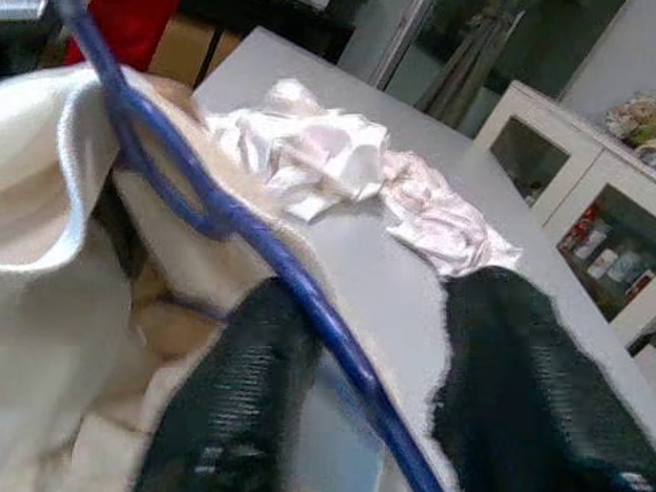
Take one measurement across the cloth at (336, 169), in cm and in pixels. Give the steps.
Actual span ≈ 44.3 cm
Edge pixels: (229, 114), (514, 263)
Span in pixels = √((514 − 229)² + (263 − 114)²) = 322 px
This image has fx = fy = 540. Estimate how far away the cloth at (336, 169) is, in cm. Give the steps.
Distance from the camera = focal length × actual span ÷ span in pixels = 540 × 44.3 ÷ 322 = 74.3 cm
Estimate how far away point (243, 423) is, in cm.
6.1
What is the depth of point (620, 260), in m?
1.304
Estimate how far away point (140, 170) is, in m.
0.123
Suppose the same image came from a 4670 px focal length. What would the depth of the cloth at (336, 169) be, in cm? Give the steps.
Distance from the camera = focal length × actual span ÷ span in pixels = 4670 × 44.3 ÷ 322 = 642.5 cm
